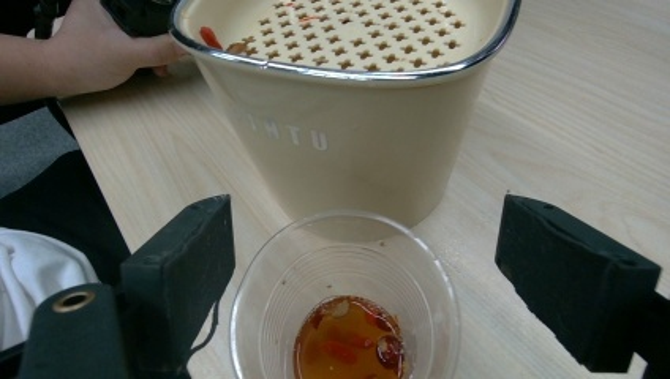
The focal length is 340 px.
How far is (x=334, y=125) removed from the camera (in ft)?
0.44

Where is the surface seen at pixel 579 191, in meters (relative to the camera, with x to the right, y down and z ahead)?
(0.165, 0.002, 0.230)

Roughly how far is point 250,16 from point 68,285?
222mm

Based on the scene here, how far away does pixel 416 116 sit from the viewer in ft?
0.43

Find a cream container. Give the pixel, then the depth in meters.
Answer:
[348, 135], 0.139 meters

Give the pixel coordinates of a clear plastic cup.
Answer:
(348, 291)

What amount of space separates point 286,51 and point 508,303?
7.07 inches

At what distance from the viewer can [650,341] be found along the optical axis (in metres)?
0.06

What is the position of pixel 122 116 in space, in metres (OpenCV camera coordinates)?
(-0.192, -0.066, 0.309)

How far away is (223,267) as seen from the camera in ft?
0.29

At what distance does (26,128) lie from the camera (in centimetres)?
126.1

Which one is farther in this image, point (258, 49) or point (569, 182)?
point (569, 182)

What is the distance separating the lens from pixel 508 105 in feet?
0.93

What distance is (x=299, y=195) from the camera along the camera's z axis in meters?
0.20

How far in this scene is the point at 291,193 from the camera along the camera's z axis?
0.656 ft

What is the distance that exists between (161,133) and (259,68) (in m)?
0.21

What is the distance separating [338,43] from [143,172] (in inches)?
7.52

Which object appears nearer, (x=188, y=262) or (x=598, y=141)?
(x=188, y=262)

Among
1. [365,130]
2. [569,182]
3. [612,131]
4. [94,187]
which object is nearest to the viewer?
[365,130]
